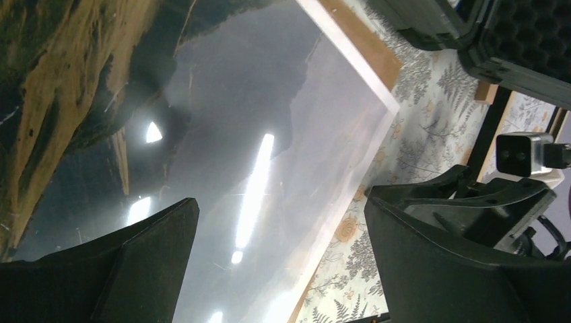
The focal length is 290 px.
Please estimate how far the black case seen at <437, 26> lies ahead of the gripper tips along its pointing axis.
Ignoring sideways offset, the black case seen at <437, 26> is ahead of the fingertips along the gripper's axis by 14.6 cm.
Going 10 cm along the direction the fingers point: short of the small wooden block seen at <486, 91> still?
yep
For the next grasp on the small wooden block seen at <486, 91>, shift left or shift right?
Relative to the end effector, the small wooden block seen at <486, 91> falls on the right.
Relative to the gripper, how far over to the left or right is the black case seen at <437, 26>?
The lateral shift required before the jaws line up with the black case seen at <437, 26> is 12.0 cm to the right.
